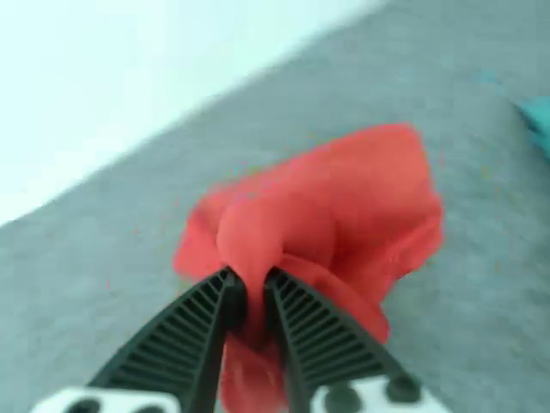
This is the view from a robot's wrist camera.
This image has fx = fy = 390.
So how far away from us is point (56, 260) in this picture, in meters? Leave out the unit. 0.391
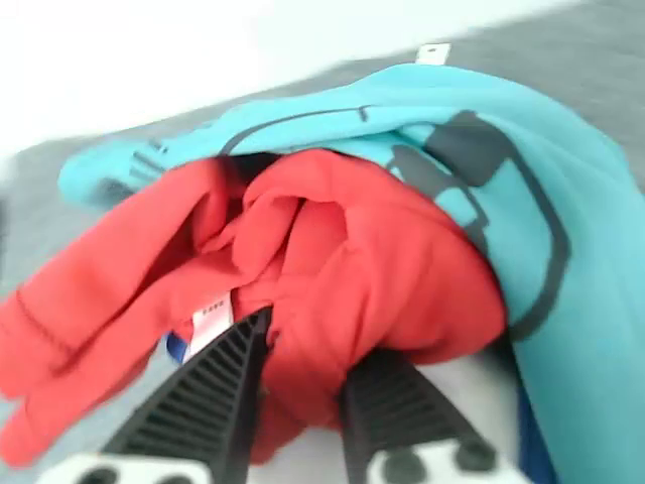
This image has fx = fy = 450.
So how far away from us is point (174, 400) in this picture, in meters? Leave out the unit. 0.093
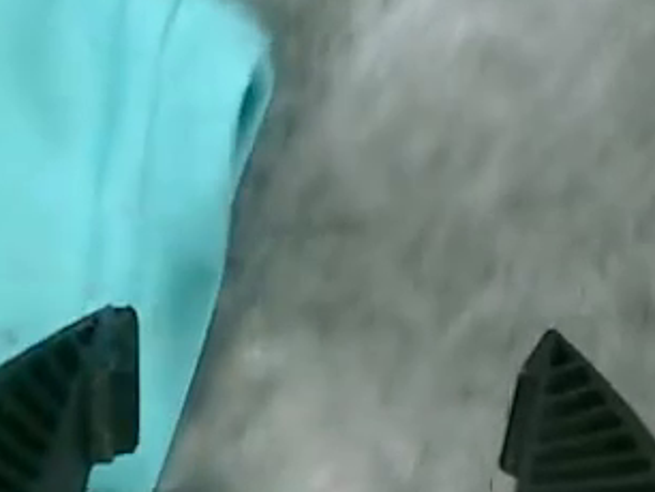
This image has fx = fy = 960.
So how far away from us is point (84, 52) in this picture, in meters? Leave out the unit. 0.121
